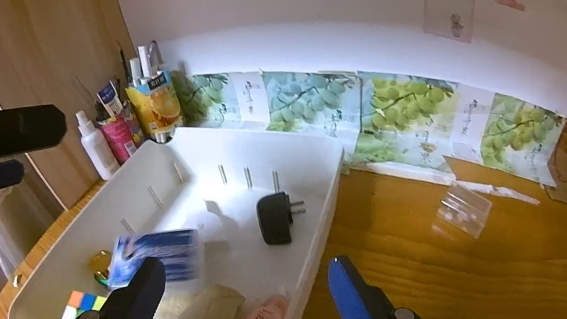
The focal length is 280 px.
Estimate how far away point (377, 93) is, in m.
0.356
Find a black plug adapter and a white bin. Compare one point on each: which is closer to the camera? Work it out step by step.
Black plug adapter: at (274, 213), depth: about 29.3 cm
White bin: at (172, 185), depth: about 38.8 cm
Compare the depths: 29.3 < 38.8
Answer: black plug adapter
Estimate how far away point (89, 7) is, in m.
0.359
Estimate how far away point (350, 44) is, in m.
0.325
